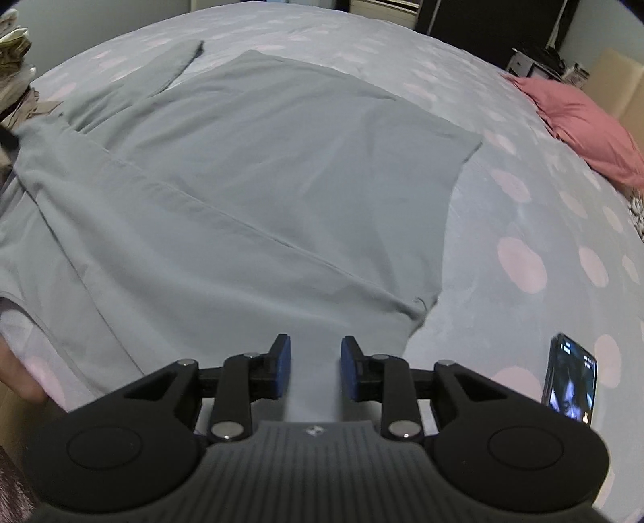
When pixel (570,244) and pixel (76,161) are compared by distance to the camera, the closer is pixel (76,161).
The depth at pixel (152,251) is 196mm.
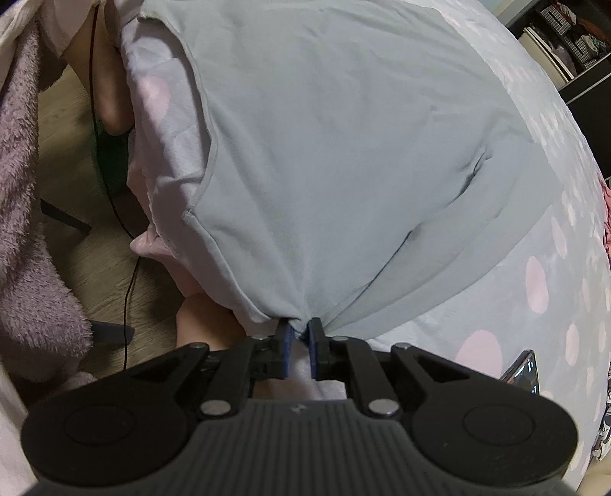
When the bed cover at (535,290) and the phone at (523,368) are compared by distance to the camera, the closer is the phone.
The depth at pixel (173,99) is 181mm.
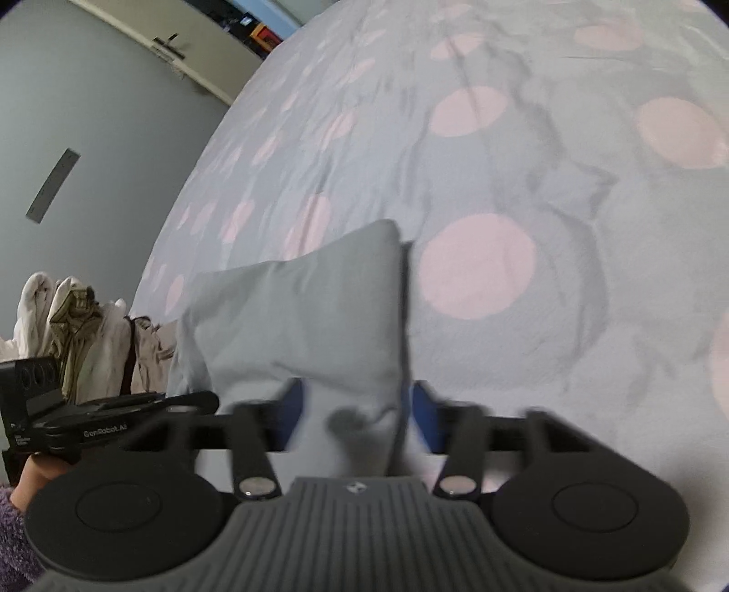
When pixel (416,226) and the grey wall at (91,137) are compared by distance to the camera, the closer is pixel (416,226).
The depth at pixel (460,135) is 196mm.
